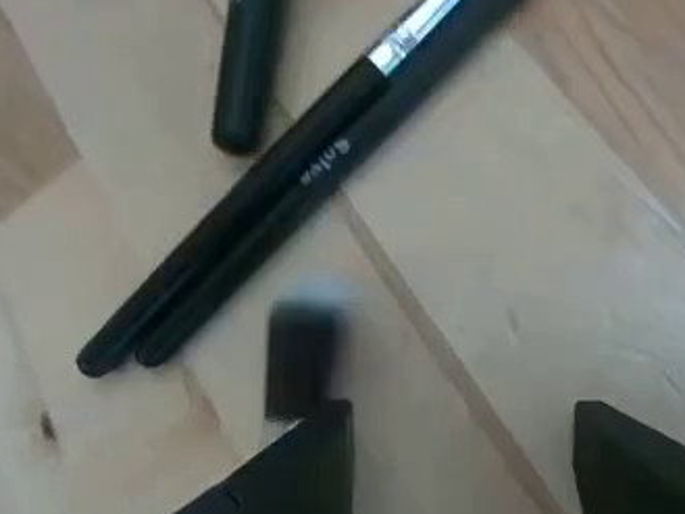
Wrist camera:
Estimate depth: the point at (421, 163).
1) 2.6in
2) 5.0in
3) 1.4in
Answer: 2
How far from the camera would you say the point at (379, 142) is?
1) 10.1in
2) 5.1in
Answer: 2
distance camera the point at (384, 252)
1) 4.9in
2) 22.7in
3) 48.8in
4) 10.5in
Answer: 1
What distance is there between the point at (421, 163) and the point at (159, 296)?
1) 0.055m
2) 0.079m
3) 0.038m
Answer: 1
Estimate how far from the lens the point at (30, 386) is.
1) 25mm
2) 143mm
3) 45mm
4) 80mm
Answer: 2
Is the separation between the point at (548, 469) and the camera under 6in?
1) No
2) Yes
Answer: 2
